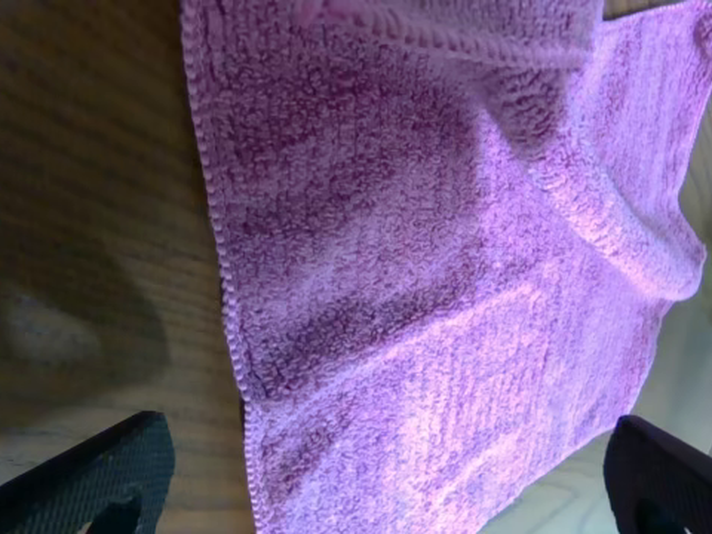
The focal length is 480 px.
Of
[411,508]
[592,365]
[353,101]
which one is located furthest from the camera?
[592,365]

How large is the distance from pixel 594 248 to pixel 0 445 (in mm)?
222

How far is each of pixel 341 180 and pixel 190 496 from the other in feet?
0.303

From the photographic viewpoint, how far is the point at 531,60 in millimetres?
136

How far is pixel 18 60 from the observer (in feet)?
0.257

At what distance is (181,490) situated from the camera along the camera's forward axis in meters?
0.127

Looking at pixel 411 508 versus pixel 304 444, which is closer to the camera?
pixel 304 444

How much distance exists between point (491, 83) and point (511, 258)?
6.8 cm

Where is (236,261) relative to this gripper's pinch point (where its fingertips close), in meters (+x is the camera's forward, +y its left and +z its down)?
(0.018, 0.032, -0.035)

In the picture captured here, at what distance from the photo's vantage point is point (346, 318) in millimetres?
136

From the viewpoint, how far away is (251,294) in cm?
11.7

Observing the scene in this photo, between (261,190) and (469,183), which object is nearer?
(261,190)

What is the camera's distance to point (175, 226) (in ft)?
0.338

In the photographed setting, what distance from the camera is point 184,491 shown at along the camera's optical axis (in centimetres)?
12.7

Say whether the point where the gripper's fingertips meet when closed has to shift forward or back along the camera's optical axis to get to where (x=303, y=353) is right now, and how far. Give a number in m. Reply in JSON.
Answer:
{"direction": "forward", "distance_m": 0.035}

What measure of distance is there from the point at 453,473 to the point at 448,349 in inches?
2.60

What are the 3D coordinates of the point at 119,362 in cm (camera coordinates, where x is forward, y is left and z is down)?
(10.5, 5.0, 2.0)

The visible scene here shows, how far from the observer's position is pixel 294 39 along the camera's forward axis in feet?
0.345

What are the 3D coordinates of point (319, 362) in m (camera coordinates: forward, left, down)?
(0.133, 0.010, 0.026)

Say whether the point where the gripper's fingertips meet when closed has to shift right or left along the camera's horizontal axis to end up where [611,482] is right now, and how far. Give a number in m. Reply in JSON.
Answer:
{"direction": "right", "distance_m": 0.045}

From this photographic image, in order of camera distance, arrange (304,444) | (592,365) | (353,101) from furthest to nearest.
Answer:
(592,365) → (304,444) → (353,101)

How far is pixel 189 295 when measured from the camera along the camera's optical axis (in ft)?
0.361

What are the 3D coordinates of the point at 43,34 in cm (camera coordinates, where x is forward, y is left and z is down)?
(7.9, 5.0, -3.7)

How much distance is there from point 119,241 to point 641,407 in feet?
1.451

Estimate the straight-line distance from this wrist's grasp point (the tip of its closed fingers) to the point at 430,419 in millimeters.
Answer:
91

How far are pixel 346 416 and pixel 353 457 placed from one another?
0.058 feet
